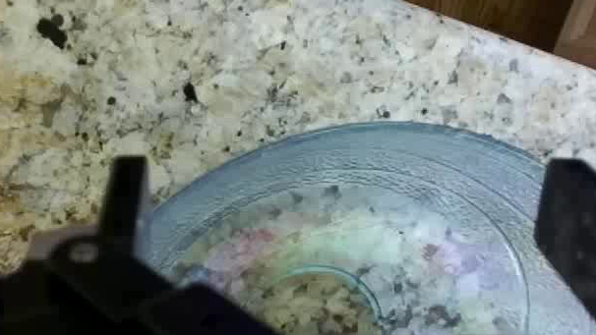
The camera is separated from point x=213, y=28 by 370mm.
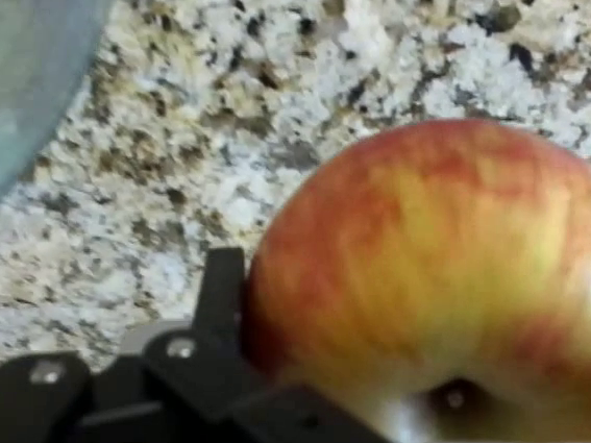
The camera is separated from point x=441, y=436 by 132mm.
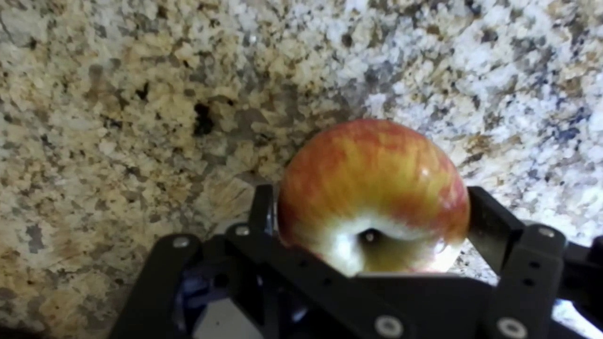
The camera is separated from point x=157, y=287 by 88mm.
